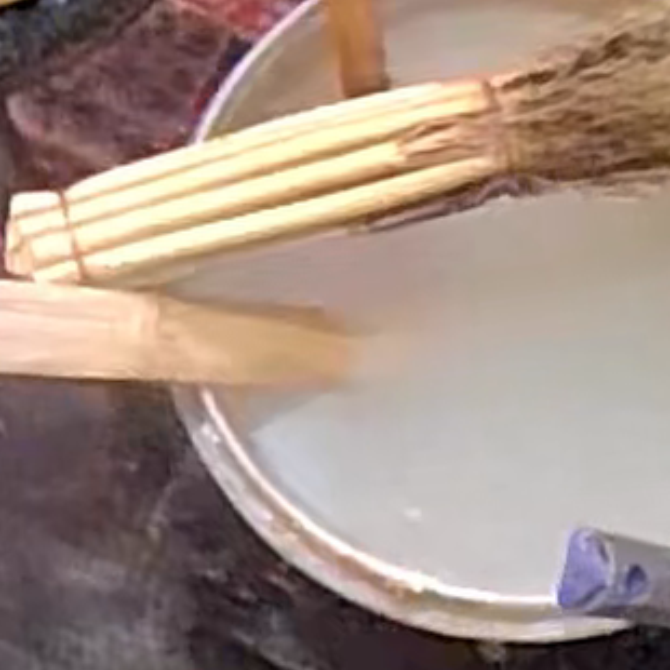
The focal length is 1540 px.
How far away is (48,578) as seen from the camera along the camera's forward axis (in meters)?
0.900

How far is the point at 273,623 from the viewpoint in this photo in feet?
2.497

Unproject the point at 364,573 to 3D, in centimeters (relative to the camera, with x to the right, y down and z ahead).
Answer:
(1.0, 8.3, 52.9)

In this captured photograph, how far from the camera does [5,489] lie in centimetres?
92.4

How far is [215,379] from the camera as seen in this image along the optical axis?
53.2 centimetres

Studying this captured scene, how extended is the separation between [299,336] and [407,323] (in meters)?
0.075

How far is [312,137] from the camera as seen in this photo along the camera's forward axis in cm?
51.8

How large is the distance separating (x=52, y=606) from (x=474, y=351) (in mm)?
366

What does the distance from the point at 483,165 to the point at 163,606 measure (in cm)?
44.8

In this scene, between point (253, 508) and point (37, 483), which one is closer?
point (253, 508)

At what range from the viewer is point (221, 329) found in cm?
55.4

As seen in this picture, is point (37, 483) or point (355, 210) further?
point (37, 483)

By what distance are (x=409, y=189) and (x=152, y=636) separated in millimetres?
448

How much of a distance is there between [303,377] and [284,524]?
0.063 m

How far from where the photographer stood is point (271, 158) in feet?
1.701

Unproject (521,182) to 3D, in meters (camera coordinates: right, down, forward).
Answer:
(0.064, -0.052, 0.530)

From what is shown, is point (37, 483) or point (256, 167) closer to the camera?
point (256, 167)

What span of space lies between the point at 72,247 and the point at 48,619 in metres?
0.432

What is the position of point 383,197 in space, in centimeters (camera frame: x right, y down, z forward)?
(1.7, -4.6, 52.4)

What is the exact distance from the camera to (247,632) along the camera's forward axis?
30.28 inches

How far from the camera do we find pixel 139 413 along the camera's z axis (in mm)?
919
